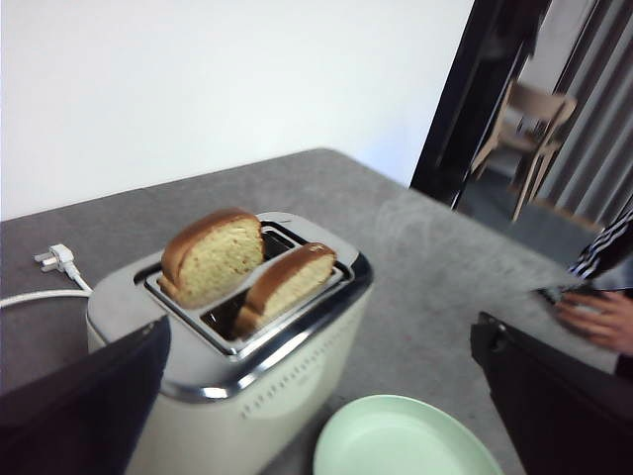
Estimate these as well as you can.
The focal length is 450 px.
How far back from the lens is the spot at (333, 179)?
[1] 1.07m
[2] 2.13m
[1] 1.07m
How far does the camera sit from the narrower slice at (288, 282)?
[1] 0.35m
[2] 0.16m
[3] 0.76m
[1] 0.35m
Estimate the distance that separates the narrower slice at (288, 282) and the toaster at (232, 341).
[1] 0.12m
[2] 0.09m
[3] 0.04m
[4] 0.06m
[4] 0.06m
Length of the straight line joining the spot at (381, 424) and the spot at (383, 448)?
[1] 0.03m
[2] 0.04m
[1] 0.03m
